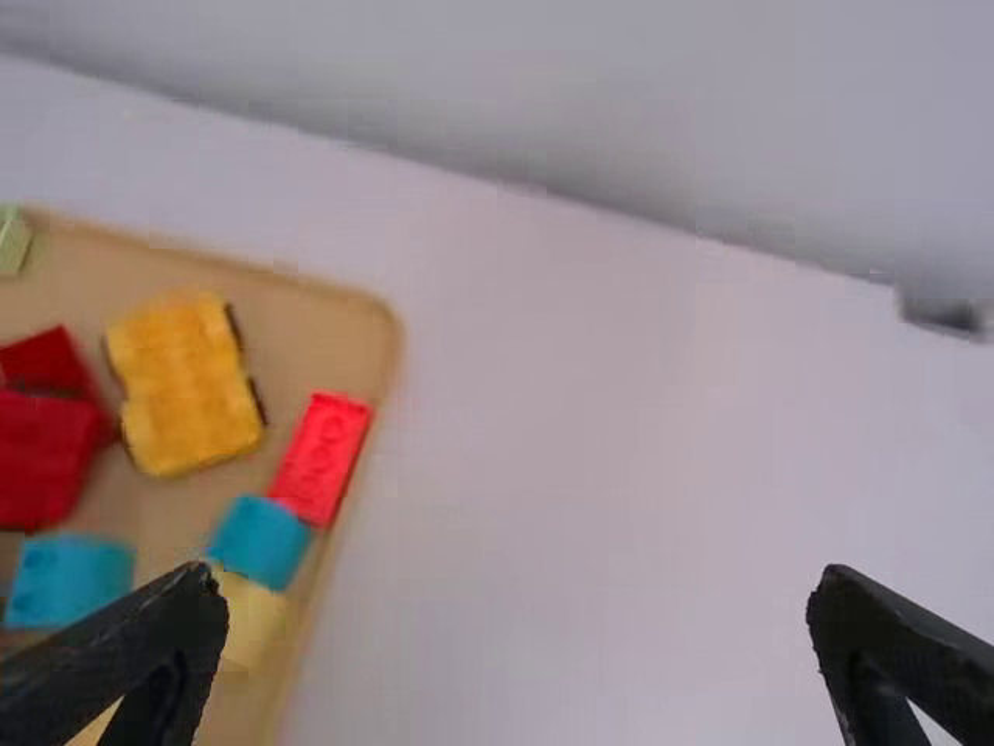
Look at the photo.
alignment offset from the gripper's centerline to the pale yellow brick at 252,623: left: 0.11 m / down: 0.14 m
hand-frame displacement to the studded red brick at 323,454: left: 0.10 m / down: 0.10 m / forward: 0.19 m
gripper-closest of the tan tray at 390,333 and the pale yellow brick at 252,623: the pale yellow brick
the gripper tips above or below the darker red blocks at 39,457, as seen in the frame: below
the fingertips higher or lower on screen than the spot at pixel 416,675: higher
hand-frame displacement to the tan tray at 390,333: left: 0.07 m / down: 0.06 m / forward: 0.27 m
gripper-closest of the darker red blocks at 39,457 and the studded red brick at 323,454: the studded red brick
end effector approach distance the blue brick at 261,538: 0.14 m
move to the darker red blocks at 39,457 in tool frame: left: 0.21 m / down: 0.08 m / forward: 0.16 m
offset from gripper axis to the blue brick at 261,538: left: 0.11 m / down: 0.11 m
